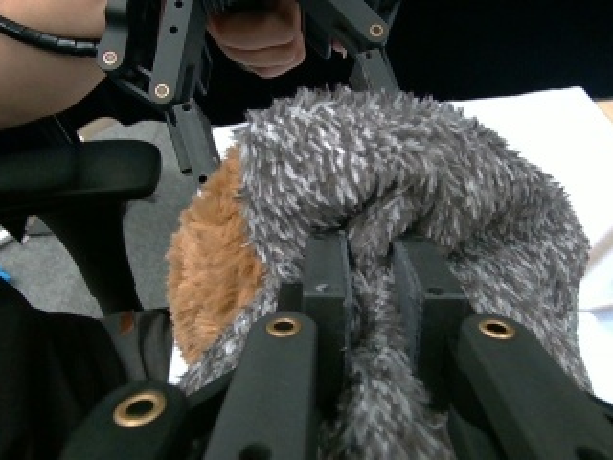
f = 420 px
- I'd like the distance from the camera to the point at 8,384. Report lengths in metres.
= 0.358
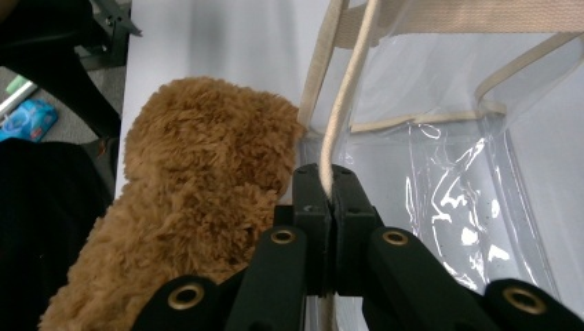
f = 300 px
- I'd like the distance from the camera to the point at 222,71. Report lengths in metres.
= 0.354
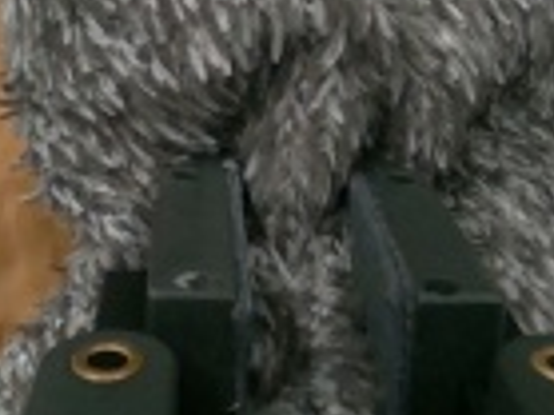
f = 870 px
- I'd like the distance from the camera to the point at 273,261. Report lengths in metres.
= 0.097
